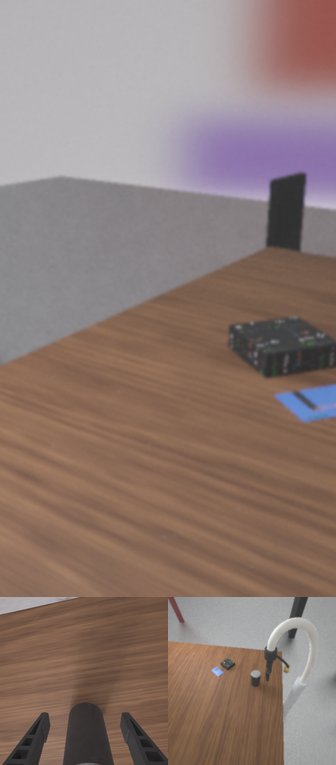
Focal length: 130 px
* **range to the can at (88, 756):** 0.157 metres.
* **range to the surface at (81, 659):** 0.221 metres.
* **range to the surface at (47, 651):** 0.214 metres.
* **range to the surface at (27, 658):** 0.218 metres.
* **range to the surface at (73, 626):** 0.198 metres.
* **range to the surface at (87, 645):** 0.211 metres.
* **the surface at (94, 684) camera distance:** 0.241 metres.
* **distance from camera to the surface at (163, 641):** 0.212 metres.
